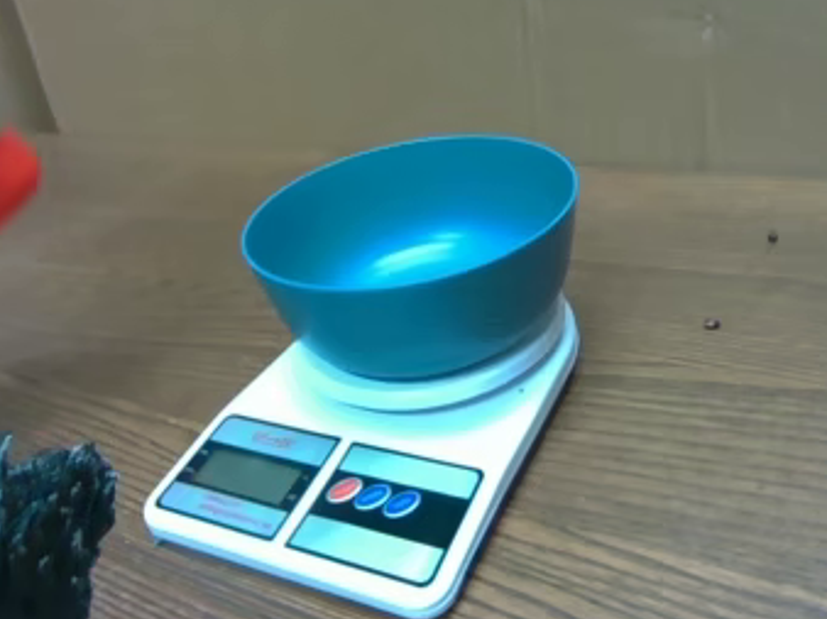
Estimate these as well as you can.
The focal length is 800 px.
If the gripper moved sideways into the display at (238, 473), which side of the gripper, left or right, would lead into the contact, as the camera sees it?
Answer:
left
If a wipe transition reveals the image starting from the left edge, is the gripper revealed before or after the display?
Answer:
after
